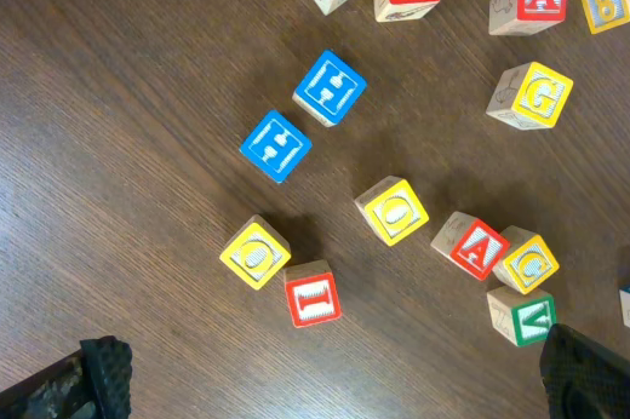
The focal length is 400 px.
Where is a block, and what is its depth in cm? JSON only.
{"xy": [257, 253], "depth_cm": 23.0}
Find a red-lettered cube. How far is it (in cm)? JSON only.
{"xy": [467, 241], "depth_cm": 24.3}
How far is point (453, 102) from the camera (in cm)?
25.9
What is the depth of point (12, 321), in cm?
24.8
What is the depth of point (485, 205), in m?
0.273
